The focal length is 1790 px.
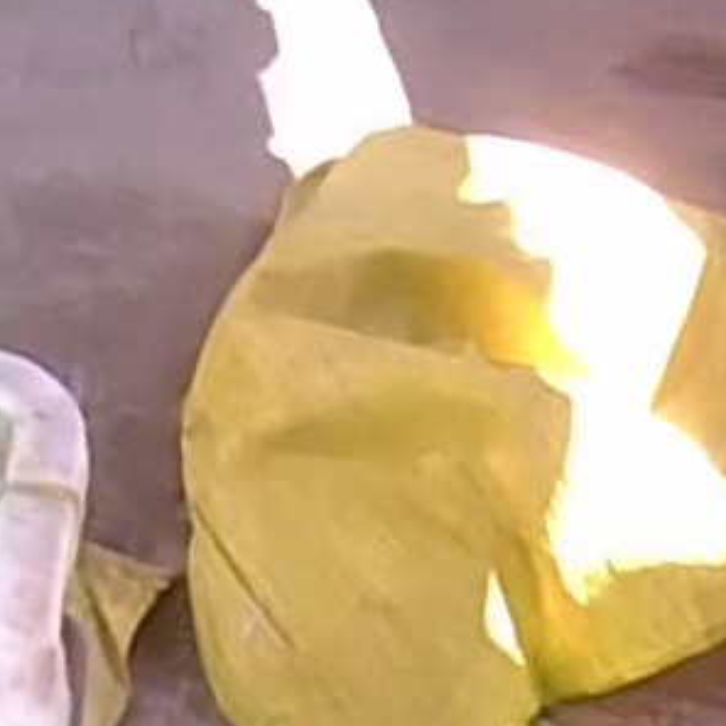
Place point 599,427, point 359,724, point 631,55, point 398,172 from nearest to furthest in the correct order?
point 359,724, point 599,427, point 398,172, point 631,55

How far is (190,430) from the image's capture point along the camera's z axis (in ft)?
3.773

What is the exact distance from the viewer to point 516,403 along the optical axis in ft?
3.416

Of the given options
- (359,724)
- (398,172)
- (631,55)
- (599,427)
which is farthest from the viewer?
(631,55)

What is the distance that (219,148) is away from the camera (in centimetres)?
161.5

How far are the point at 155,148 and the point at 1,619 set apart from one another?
107.6cm

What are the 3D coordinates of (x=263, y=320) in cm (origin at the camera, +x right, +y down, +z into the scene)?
(-6.1, -2.7, 112.0)

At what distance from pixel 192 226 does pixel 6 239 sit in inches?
6.04

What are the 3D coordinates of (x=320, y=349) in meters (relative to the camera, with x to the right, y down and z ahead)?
(-0.025, -0.008, 1.072)

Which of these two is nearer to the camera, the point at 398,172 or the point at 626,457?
the point at 626,457

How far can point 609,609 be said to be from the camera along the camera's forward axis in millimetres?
1038

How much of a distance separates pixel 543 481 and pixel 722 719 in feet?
0.582

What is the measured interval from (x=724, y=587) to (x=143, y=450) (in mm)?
404

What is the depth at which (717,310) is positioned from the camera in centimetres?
121.9

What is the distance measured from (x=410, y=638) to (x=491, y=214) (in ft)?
1.170

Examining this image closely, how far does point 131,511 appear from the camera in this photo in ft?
3.861

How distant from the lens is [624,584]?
1.037 meters

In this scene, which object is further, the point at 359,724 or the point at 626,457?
the point at 626,457

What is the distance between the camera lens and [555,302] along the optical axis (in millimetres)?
1177

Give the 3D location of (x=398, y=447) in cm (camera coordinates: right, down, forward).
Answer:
(2.1, 5.0, 105.8)

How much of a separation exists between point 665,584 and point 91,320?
0.558 meters

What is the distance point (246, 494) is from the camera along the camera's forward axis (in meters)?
1.075
